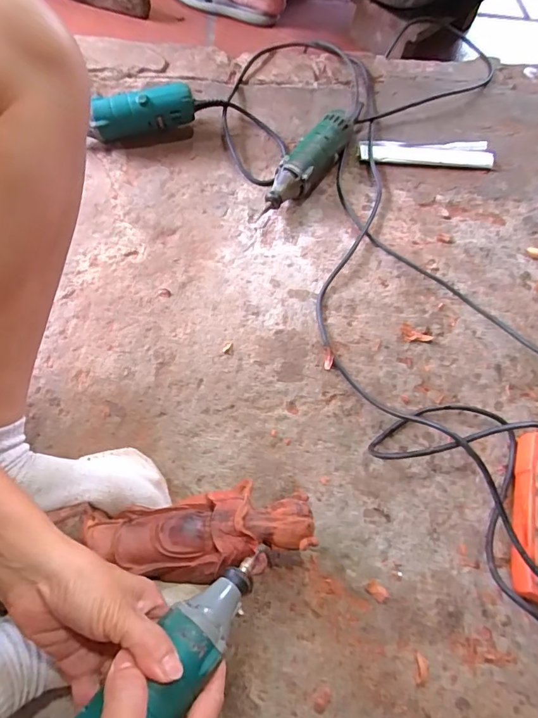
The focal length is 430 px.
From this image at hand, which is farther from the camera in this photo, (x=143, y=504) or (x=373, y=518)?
(x=373, y=518)

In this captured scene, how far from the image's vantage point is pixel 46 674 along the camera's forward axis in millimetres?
327

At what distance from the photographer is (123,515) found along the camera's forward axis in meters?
0.388

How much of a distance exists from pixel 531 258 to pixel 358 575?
1.608ft

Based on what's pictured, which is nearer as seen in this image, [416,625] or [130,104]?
[416,625]

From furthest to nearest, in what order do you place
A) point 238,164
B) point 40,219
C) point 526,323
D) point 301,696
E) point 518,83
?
point 518,83 > point 238,164 > point 526,323 > point 301,696 > point 40,219

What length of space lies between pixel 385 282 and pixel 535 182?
1.030ft

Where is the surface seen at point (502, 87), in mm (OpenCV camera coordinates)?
(395, -460, 733)

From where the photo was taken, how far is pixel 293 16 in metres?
0.940

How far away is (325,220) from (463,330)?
24.3 centimetres

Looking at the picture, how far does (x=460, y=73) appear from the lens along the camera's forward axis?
0.736 metres

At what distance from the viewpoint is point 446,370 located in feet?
1.742

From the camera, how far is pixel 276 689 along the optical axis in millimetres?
384

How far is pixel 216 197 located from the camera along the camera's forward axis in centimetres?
63.7

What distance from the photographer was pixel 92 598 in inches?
11.01

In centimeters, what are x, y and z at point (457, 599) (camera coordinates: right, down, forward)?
(18.2, 23.3, 41.9)

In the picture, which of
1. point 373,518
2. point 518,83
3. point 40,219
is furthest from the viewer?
point 518,83

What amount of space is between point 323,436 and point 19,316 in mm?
322

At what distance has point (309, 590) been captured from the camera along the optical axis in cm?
42.0

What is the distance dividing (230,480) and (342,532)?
0.419 feet

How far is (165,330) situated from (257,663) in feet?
1.197

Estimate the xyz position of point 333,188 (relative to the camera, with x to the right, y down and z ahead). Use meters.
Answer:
(0.097, -0.254, 0.646)
